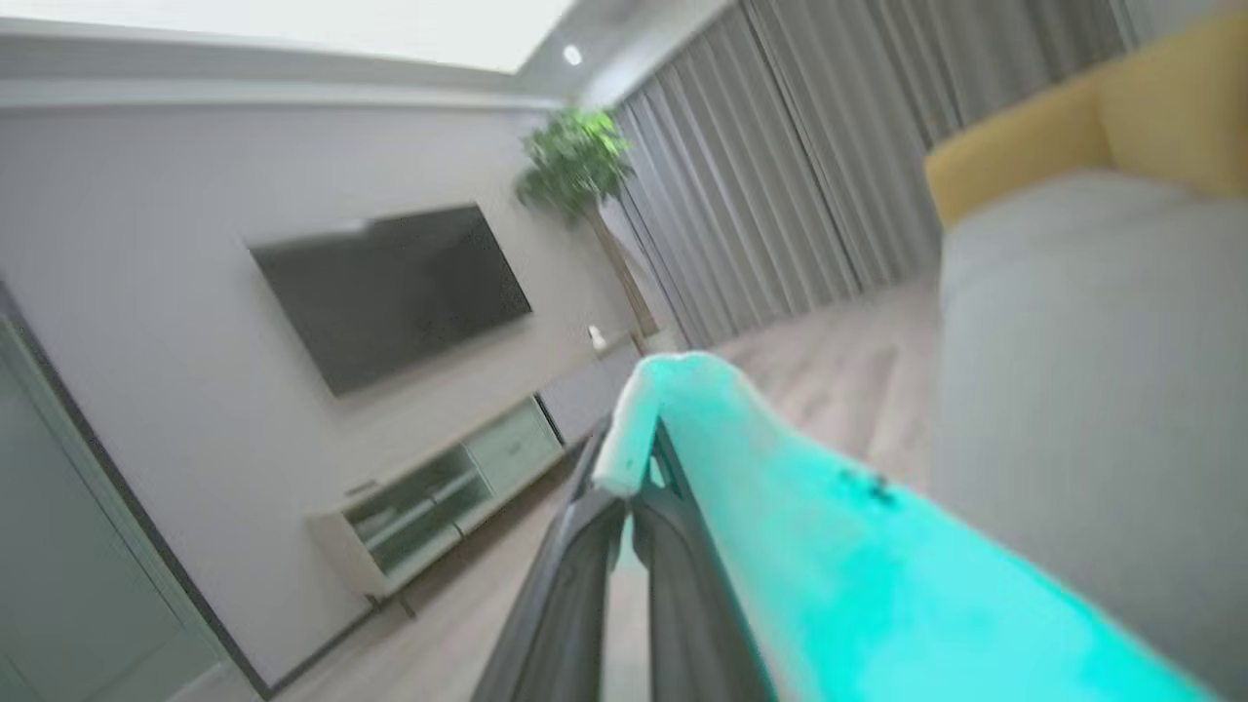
the dark television seen at (389, 293) real width (feet) = 2.3
the dark television seen at (389, 293) or the leafy plant seen at (575, 166) nearer camera = dark television
